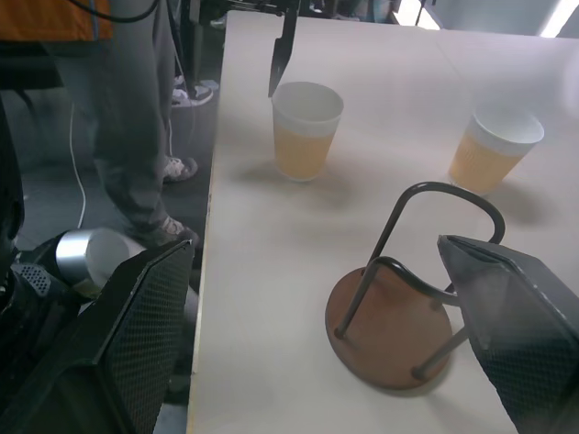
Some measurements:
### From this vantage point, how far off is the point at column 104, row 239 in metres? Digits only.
0.461

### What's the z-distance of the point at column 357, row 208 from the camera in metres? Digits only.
0.391

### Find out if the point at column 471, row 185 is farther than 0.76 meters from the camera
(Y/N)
N

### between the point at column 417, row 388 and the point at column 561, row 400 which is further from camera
point at column 417, row 388

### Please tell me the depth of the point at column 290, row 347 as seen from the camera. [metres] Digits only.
0.286

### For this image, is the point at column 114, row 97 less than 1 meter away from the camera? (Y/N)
Y

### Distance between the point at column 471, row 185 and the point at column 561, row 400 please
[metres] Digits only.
0.399

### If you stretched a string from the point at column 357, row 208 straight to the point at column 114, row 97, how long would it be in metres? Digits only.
0.552

